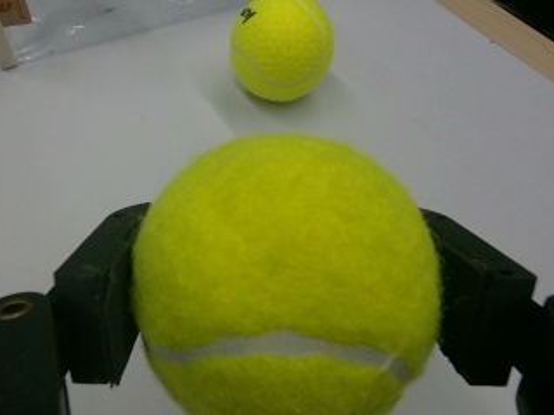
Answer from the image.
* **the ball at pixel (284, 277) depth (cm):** 6
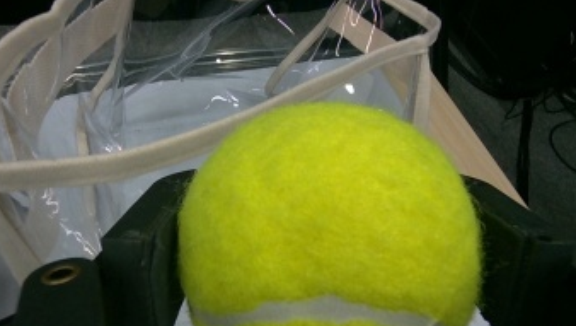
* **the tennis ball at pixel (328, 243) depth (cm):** 6
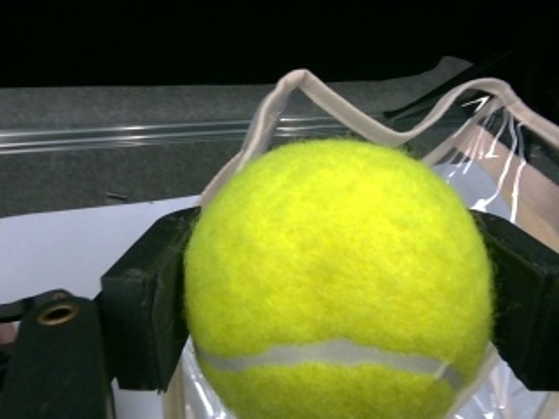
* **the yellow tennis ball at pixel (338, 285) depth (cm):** 6
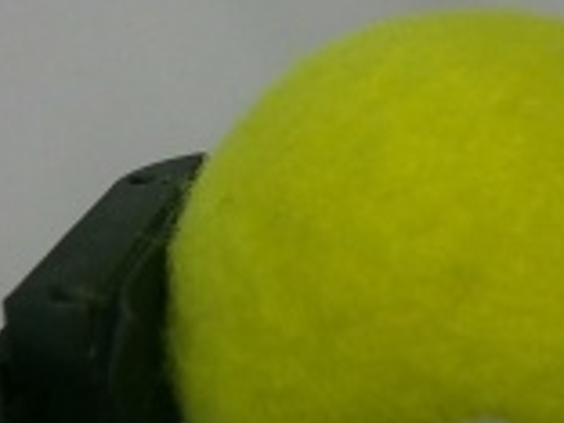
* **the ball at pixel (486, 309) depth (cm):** 6
